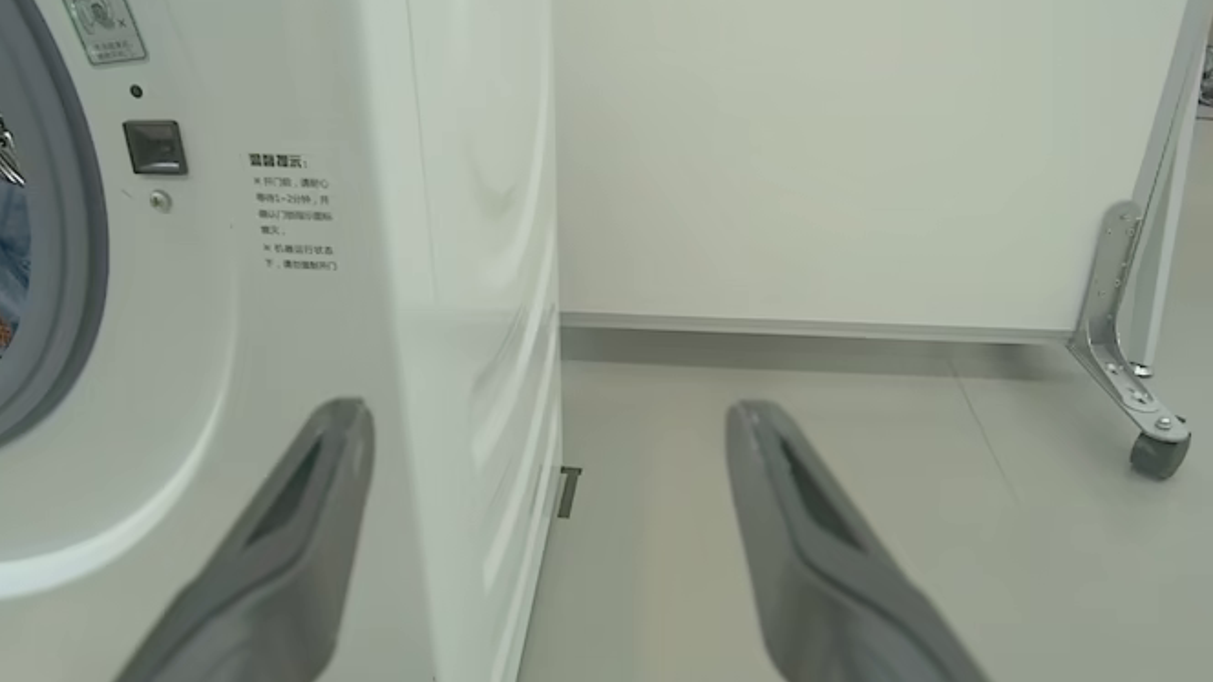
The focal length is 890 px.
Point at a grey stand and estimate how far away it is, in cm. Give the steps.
Pixel: (1095, 342)
Edges: (1098, 245), (1146, 475)
Size in the image = sqrt((1146 - 1098)^2 + (475 - 245)^2) = 235 px
Physical size ≈ 25.8 cm
Depth = focal length * physical size / size in the image = 890 * 25.8 / 235 = 97.7 cm
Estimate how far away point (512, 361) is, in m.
0.595
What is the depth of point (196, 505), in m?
0.429
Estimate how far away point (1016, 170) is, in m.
0.933
